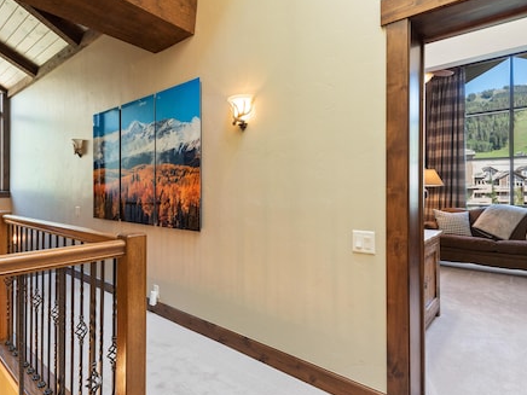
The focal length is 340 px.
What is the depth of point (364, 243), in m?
1.979
